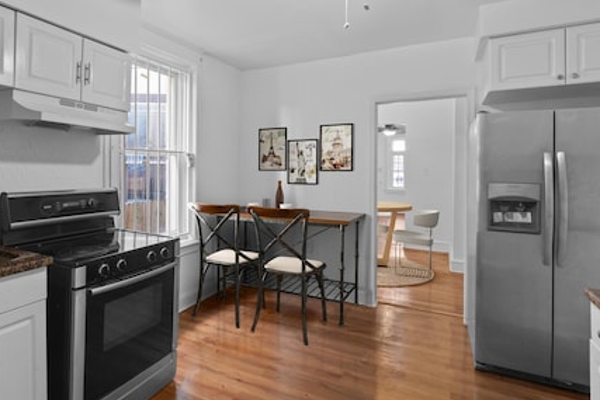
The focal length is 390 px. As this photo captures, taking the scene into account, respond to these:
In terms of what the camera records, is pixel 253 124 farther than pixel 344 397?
Yes

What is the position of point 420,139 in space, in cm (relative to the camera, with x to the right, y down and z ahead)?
(199, -106, 702)

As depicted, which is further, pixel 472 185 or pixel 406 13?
pixel 472 185

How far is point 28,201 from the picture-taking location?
1.90 m

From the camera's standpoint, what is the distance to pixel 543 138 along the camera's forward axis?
8.89 ft

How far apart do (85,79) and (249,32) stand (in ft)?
5.31

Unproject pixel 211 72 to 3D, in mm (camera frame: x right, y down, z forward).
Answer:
(-945, -1356, 3974)

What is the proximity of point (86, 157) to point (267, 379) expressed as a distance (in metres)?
1.86

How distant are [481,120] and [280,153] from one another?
2.13 meters

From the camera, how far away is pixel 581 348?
9.03 ft

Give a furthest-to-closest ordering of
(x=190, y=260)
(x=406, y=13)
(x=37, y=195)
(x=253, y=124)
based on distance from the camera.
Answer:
(x=253, y=124), (x=190, y=260), (x=406, y=13), (x=37, y=195)

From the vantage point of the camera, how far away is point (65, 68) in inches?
76.7

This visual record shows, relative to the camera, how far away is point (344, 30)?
3.30 m

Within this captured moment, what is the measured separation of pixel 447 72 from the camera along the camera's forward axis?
3724mm

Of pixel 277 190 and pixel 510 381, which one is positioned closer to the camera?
pixel 510 381

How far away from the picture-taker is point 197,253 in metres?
3.80

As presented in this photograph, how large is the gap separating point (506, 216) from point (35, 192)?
2.89 m

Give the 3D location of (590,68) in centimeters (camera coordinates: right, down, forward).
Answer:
(181, -86, 275)

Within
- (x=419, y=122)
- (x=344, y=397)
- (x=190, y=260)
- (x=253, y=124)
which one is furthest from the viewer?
(x=419, y=122)

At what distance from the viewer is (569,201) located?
8.77 ft

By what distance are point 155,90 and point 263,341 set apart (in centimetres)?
228

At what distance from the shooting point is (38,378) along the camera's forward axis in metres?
1.63

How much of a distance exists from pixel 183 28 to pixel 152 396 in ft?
8.88
